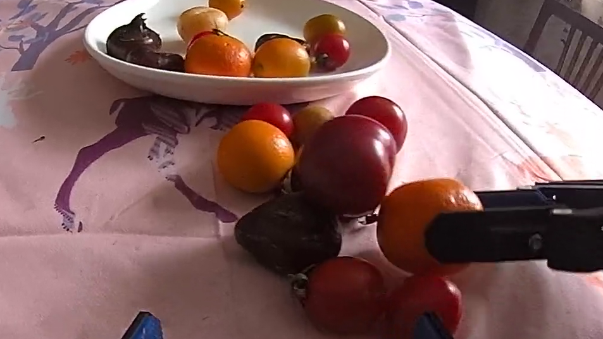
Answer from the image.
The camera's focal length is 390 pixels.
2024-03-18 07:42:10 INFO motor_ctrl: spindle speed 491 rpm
Width across the dark red plum at pixel [347, 166], please.
Answer:
3.6cm.
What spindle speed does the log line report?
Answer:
The log line reports a spindle speed of 491 rpm.
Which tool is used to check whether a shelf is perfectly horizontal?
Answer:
A spirit level
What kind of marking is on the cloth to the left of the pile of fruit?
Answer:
There is a purple printed figure that looks like a long-legged animal.
Which sits further from the lens, the dark red plum at pixel [347, 166] or the white oval plate at pixel [165, 80]?
Answer:
The white oval plate.
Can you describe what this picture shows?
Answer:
Small red, orange and dark fruits or vegetables lie on a patterned tablecloth in front of a white dish holding more of them, with a black gripper reaching in from the right.
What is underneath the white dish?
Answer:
A pink patterned tablecloth
